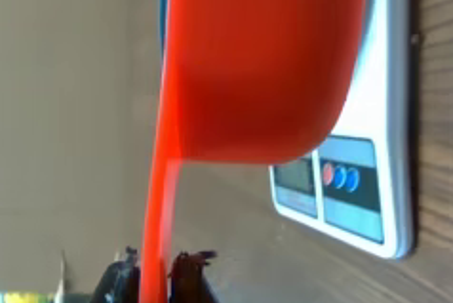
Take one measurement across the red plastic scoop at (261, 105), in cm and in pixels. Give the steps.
Actual size ≈ 2.8 cm
Edge pixels: (160, 96), (337, 113)
Apparent size = √((337 − 160)² + (113 − 96)²) = 178 px
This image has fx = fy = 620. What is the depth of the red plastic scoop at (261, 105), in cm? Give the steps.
Depth = focal length × actual size ÷ apparent size = 620 × 2.8 ÷ 178 = 9.8 cm
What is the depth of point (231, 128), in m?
0.095
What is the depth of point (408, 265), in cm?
32.1
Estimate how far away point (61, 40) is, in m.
1.138
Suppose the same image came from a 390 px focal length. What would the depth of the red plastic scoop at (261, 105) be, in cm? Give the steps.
Depth = focal length × actual size ÷ apparent size = 390 × 2.8 ÷ 178 = 6.1 cm
